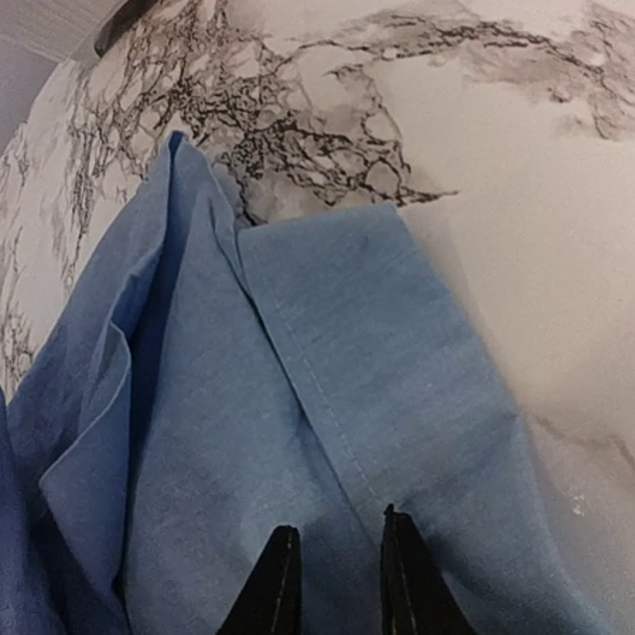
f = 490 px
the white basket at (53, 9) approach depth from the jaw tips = 28.1 cm
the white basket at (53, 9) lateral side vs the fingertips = left
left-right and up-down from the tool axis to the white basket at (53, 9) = 20.3 cm left and 15.9 cm up
